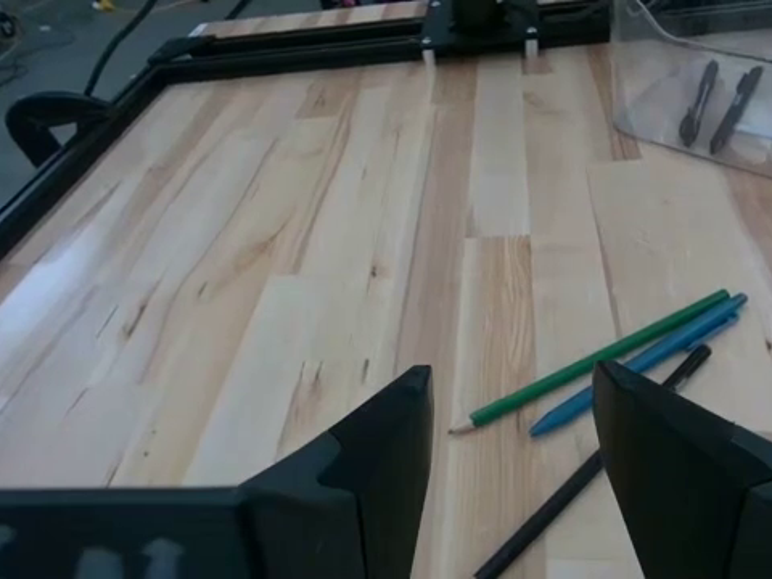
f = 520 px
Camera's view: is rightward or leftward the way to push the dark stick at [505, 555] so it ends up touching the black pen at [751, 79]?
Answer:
rightward
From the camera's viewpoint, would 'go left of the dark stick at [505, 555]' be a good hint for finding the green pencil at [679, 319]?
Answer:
no
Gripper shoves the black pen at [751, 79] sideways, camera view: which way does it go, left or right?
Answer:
right
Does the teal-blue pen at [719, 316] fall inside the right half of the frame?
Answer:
yes
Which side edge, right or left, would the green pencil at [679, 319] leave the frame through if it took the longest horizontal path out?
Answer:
left
